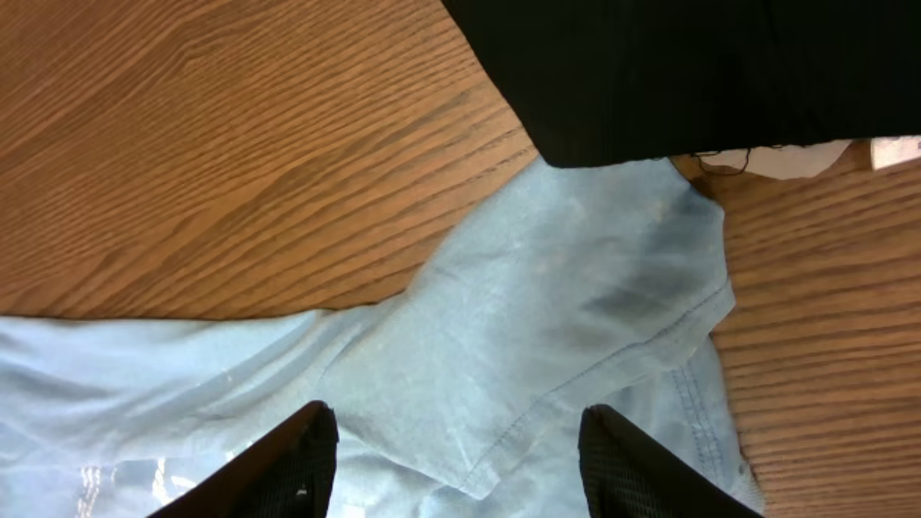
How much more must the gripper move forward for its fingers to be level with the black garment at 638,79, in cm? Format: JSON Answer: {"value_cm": 3.8}
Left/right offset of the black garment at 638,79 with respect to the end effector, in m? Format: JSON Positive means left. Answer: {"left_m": -0.040}
